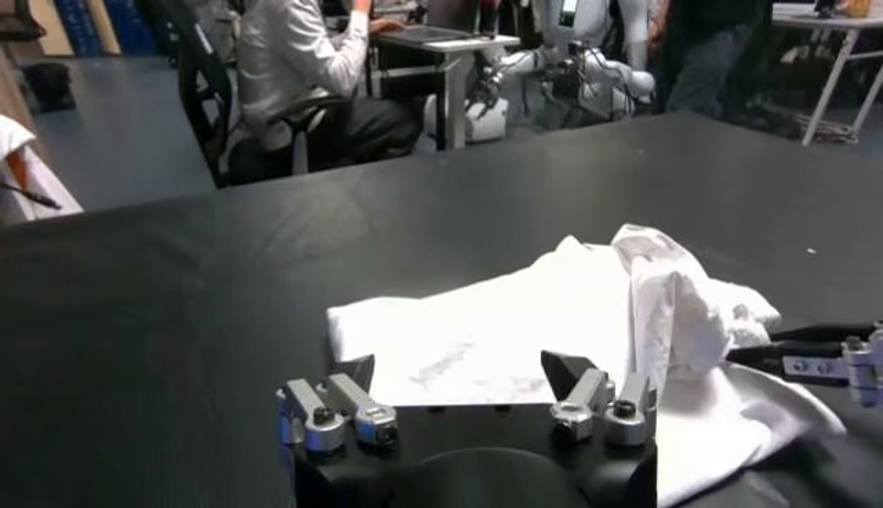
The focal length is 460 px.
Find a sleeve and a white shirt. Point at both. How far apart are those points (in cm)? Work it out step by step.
Sleeve: at (329, 64), depth ≈ 138.7 cm
White shirt: at (298, 64), depth ≈ 139.3 cm
Offset in the image plane ≈ 9.6 cm
Depth offset = 139.3 − 138.7 = 0.6 cm
Total distance = √(offset in the image plane² + depth offset²) = √(9.6² + 0.6²) = 9.6 cm
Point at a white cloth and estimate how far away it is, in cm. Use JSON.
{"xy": [621, 304], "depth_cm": 31.7}
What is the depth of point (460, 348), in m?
0.305
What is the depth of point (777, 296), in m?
0.381
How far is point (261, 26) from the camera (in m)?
1.372
